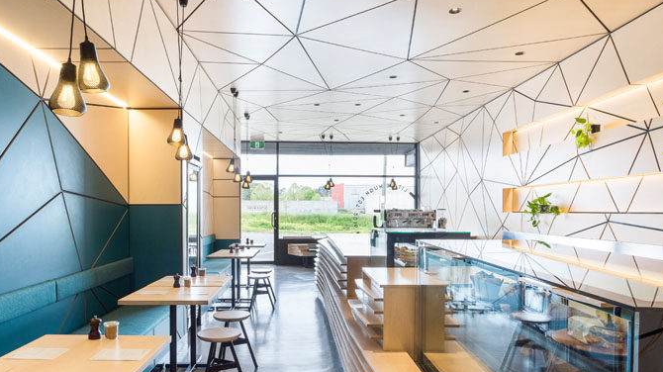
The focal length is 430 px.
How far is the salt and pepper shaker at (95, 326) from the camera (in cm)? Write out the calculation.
Edge pixels: (95, 315), (94, 340)
Physical size ≈ 14.4 cm
Size in pixels = √((95 − 94)² + (340 − 315)²) = 25 px
Distance = focal length × physical size ÷ size in pixels = 430 × 14.4 ÷ 25 = 247.7 cm
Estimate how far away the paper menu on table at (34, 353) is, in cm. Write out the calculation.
Edge pixels: (8, 353), (63, 353)
Physical size ≈ 30.0 cm
Size in pixels = 63 − 8 = 55 px
Distance = focal length × physical size ÷ size in pixels = 430 × 30.0 ÷ 55 = 234.5 cm
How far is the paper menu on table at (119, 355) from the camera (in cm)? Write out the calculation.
Edge pixels: (94, 355), (147, 354)
Physical size ≈ 28.3 cm
Size in pixels = √((147 − 94)² + (355 − 354)²) = 53 px
Distance = focal length × physical size ÷ size in pixels = 430 × 28.3 ÷ 53 = 229.6 cm
